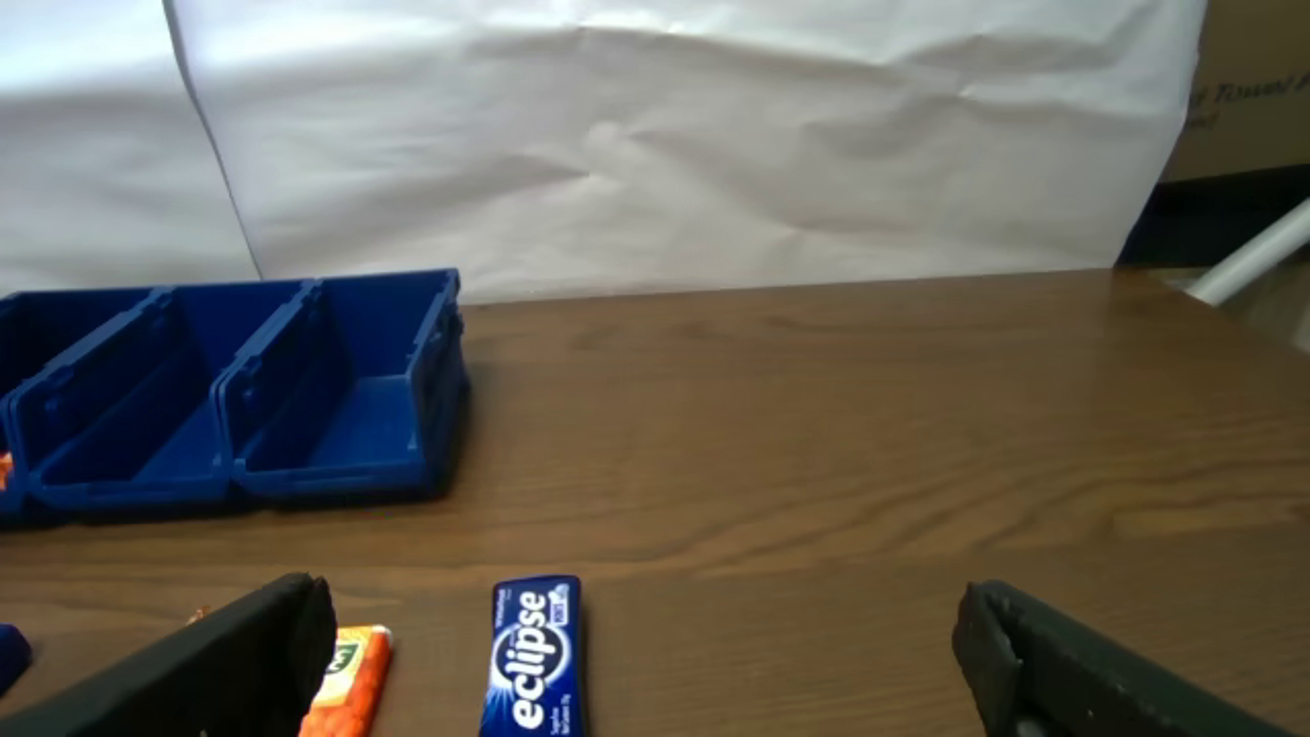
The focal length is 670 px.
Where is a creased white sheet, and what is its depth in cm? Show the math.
Position in the image: (676, 144)
Edges: (224, 151), (1169, 151)
Size in the image = 1169 − 224 = 945 px
Physical size ≈ 79.9 cm
Depth = focal length × physical size / size in the image = 670 × 79.9 / 945 = 56.6 cm
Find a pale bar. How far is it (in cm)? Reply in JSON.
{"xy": [1253, 269], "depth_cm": 68.2}
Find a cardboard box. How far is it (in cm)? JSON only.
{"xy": [1253, 93], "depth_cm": 62.2}
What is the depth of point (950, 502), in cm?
36.5
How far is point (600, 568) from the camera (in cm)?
33.1
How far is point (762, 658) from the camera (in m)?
0.28
